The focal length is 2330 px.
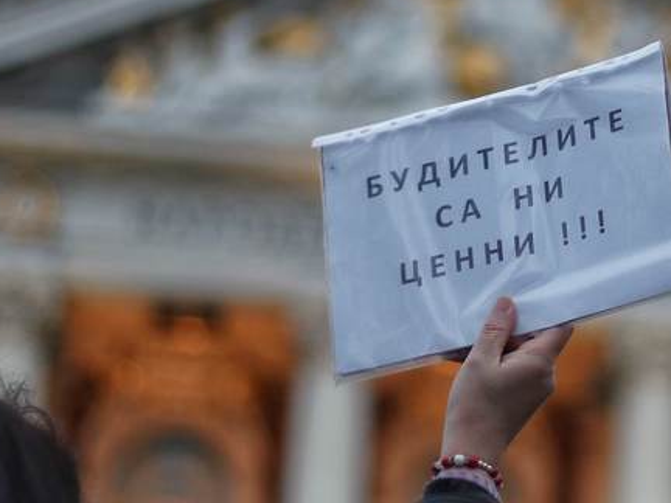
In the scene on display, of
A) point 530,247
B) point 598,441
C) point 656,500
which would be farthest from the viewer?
point 598,441

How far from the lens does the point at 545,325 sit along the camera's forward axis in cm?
326

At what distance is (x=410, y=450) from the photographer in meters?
29.6

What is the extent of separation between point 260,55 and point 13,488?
23.4 meters

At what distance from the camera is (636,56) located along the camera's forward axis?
344 cm

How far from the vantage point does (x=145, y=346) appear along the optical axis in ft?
93.8

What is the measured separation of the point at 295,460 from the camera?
24.8 meters

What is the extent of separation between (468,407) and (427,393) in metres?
26.2

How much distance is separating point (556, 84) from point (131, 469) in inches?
1025

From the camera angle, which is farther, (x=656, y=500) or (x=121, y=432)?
(x=121, y=432)

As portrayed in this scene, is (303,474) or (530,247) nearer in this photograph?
(530,247)

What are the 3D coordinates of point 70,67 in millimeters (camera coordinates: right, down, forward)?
(-2884, -2014, 25763)

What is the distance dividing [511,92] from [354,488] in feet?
70.0

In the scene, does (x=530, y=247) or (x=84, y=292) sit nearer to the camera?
(x=530, y=247)

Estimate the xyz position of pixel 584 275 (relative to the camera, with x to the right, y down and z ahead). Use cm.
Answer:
(36, 3, 332)

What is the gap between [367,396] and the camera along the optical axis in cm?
2575

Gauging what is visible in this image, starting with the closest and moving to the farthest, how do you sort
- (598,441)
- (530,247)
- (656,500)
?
(530,247) → (656,500) → (598,441)

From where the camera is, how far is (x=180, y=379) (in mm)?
28911

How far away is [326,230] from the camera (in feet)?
11.8

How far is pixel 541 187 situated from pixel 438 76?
22.3 meters

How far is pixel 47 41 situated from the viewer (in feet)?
84.0

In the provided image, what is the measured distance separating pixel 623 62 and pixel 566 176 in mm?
206

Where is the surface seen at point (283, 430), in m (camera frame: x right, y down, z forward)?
(-0.64, 2.21, 28.94)
